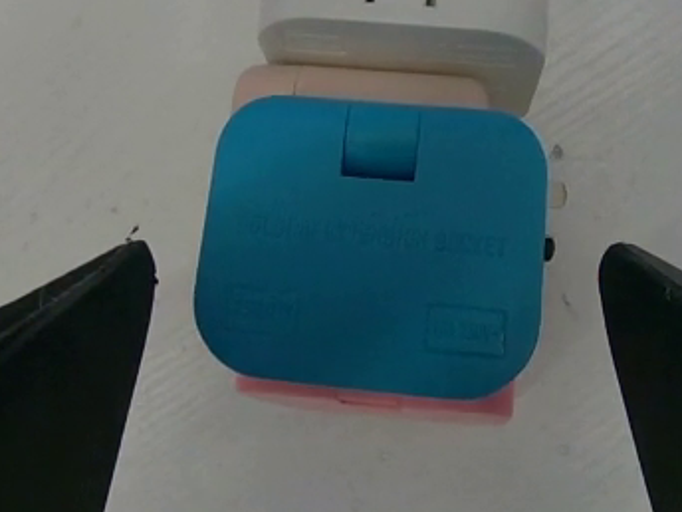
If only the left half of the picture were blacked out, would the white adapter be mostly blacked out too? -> no
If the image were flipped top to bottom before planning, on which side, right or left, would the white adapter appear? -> right
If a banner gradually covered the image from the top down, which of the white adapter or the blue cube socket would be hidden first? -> the white adapter
